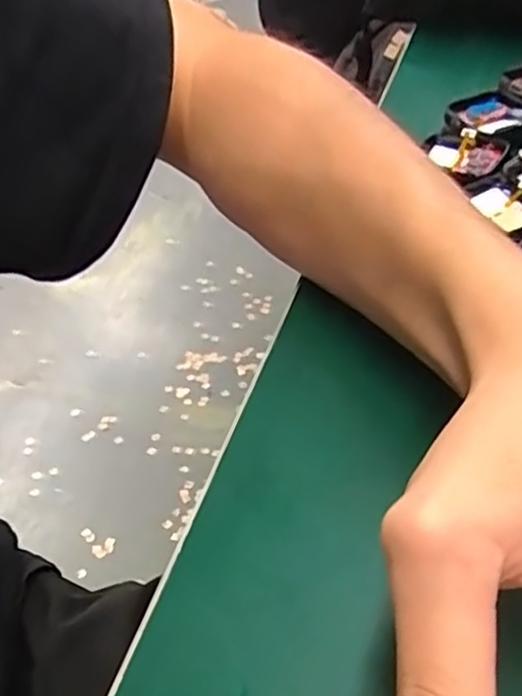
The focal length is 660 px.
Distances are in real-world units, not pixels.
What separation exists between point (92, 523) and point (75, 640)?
85.4cm

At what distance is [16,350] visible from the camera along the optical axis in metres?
1.59

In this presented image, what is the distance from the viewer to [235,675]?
0.17 meters

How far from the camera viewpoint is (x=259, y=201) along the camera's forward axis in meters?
0.30

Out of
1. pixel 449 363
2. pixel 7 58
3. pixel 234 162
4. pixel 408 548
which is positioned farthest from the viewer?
pixel 234 162

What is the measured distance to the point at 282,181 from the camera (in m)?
0.28

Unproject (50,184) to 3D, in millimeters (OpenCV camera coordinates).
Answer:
(-80, -57, 294)

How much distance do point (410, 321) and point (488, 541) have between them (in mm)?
106

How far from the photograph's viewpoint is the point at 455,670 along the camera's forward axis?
11.5 centimetres

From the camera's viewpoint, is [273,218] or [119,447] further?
[119,447]

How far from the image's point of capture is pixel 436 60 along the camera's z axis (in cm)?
52.7

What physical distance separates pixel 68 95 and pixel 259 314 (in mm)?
1290

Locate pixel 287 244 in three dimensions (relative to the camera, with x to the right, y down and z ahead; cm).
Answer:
(1.2, -3.8, 29.3)

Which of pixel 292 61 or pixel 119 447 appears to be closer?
pixel 292 61

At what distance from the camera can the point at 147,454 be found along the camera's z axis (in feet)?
4.22

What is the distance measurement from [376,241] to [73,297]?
5.043 ft

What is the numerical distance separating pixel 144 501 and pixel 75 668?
2.880 feet

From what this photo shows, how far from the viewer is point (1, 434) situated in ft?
4.55

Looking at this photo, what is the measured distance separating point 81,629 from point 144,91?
26.2 cm

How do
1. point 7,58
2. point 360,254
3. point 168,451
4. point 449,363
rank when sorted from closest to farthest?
point 449,363
point 360,254
point 7,58
point 168,451

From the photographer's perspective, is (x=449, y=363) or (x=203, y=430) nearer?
(x=449, y=363)

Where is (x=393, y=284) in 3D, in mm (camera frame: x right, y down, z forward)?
(44, -18, 226)

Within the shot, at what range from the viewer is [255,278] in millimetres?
1683
